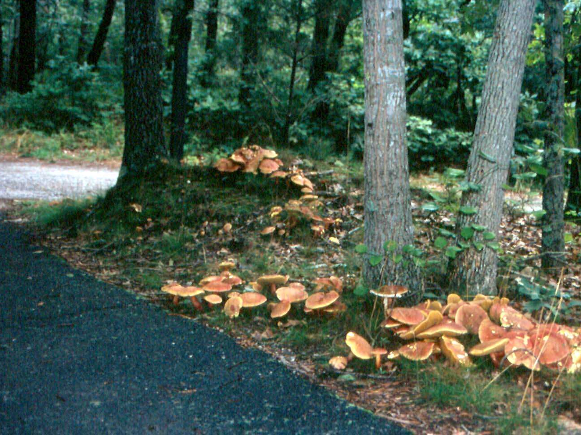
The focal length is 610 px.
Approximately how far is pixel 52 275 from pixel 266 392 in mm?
3420

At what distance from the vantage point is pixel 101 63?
75.0ft

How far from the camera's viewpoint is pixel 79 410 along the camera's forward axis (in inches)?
142

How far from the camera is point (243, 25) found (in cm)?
1046

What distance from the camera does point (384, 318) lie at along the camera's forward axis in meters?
4.75

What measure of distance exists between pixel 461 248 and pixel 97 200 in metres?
5.70

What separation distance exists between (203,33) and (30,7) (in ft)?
37.4

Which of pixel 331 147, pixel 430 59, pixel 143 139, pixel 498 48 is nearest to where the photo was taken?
pixel 498 48

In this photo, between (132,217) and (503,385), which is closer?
(503,385)

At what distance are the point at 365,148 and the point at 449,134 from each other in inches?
405

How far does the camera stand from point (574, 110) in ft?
27.1

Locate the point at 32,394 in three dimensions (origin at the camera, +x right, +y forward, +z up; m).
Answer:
(-1.59, 3.78, -1.09)

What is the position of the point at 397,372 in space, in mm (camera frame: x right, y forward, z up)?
(745, 4243, -1078)

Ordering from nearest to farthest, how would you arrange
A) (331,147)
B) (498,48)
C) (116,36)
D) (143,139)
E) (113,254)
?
(498,48) < (113,254) < (143,139) < (331,147) < (116,36)

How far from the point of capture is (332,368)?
4328 millimetres

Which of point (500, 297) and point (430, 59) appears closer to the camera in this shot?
point (500, 297)

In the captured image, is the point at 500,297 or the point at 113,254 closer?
the point at 500,297

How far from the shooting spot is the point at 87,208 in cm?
886

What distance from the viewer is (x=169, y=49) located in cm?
2158

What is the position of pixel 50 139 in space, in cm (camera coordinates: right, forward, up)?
(-722, 1853, 236)

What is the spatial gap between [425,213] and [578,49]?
3230mm

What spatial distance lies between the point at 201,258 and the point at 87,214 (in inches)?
103

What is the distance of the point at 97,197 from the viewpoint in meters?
8.91
